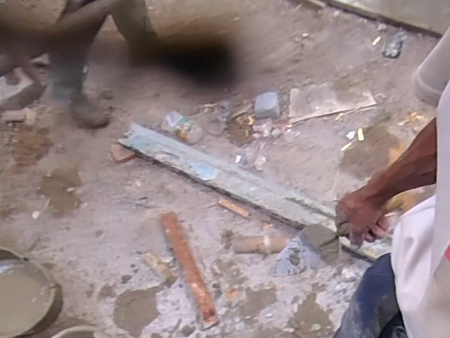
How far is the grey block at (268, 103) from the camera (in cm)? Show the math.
Opposite edges: (267, 92), (267, 118)
Real size ≈ 11.7 cm
Apparent size = 118 - 92 = 26 px
Focal length ≈ 400 px
Depth = focal length × real size / apparent size = 400 × 11.7 / 26 = 180.0 cm
